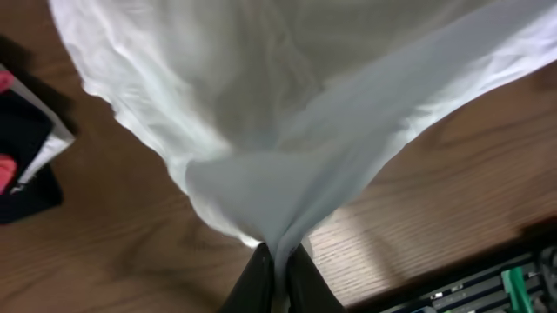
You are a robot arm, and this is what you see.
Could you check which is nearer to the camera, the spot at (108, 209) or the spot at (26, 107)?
the spot at (26, 107)
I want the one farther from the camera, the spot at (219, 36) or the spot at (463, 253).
the spot at (463, 253)
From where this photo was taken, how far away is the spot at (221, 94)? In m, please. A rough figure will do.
0.31 meters
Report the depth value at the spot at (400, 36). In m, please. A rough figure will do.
0.30 meters
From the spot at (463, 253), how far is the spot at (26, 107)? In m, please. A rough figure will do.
0.51 meters
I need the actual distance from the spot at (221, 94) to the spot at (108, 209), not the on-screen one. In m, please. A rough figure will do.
0.19 meters
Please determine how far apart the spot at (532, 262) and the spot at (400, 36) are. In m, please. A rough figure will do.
0.31 meters
